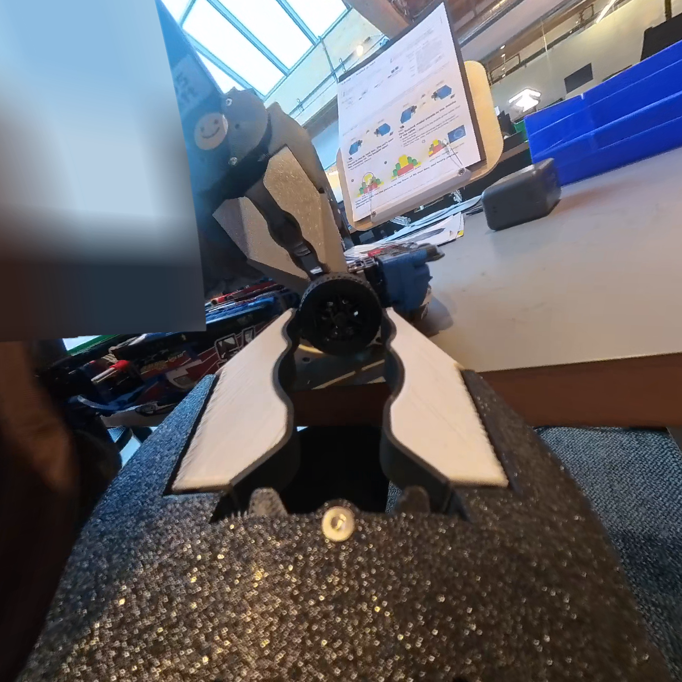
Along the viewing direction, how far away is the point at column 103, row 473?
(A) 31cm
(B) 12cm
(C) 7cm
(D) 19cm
(D)
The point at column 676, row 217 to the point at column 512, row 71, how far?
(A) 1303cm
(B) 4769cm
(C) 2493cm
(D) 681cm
(D)
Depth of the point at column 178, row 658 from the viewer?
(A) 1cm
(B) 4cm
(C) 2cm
(B)
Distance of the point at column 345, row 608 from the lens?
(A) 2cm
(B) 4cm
(B)
